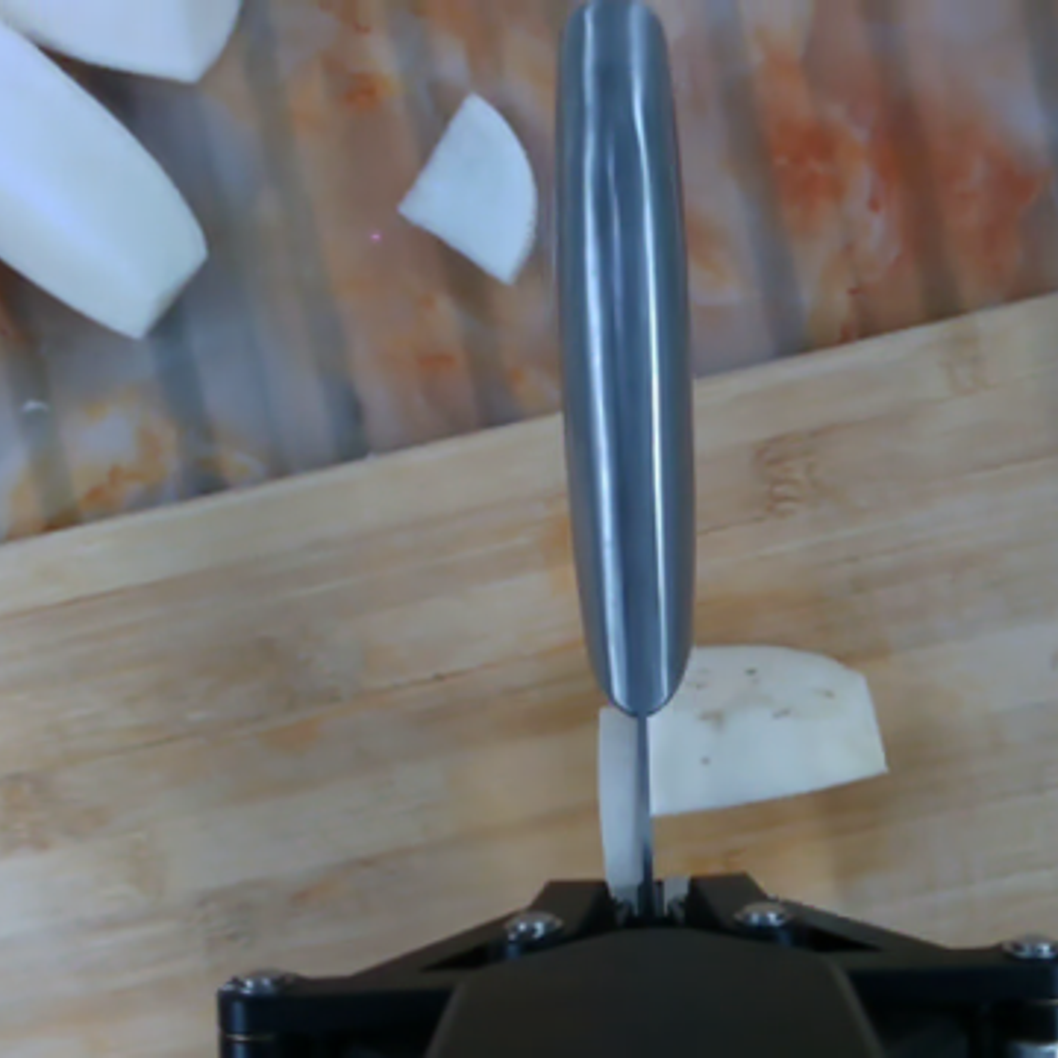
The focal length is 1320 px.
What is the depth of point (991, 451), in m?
0.33
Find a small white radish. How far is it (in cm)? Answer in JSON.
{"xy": [468, 204], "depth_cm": 34.6}
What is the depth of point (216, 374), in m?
0.35
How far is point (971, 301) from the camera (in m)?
0.35
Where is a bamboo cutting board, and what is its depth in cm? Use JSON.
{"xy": [233, 700], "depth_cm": 33.9}
